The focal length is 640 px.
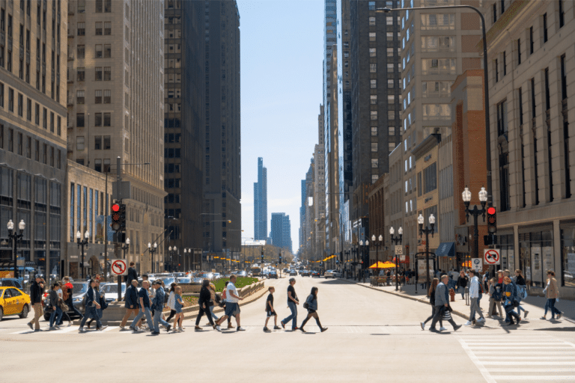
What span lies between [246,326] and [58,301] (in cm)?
752

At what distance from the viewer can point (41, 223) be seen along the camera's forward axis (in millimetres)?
70062

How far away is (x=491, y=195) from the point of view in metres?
27.6

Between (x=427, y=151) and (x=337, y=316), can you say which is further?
(x=427, y=151)

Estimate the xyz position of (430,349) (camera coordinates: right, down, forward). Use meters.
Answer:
(3.88, 4.31, 17.50)

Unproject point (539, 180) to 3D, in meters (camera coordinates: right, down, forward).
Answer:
(15.84, -0.68, 40.41)

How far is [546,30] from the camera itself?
40000mm

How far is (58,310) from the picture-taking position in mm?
25562

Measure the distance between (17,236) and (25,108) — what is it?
26.0 metres

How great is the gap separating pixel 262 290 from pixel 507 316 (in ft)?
131

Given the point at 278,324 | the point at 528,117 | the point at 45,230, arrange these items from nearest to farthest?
the point at 278,324, the point at 528,117, the point at 45,230

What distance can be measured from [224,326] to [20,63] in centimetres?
4850

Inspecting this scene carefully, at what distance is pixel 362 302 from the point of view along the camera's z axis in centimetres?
4172

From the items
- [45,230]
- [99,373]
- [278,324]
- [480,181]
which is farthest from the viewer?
[45,230]

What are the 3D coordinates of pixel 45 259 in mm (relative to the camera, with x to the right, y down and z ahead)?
(-26518, 7500, 70375)

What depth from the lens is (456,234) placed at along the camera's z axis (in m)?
62.6

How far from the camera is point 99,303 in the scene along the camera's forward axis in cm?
2494

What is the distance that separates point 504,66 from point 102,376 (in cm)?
4183

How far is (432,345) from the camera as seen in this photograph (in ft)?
60.3

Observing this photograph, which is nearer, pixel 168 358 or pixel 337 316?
pixel 168 358

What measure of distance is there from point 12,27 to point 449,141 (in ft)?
146

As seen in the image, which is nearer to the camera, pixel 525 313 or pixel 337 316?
pixel 525 313

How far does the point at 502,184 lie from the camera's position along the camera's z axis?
47625mm
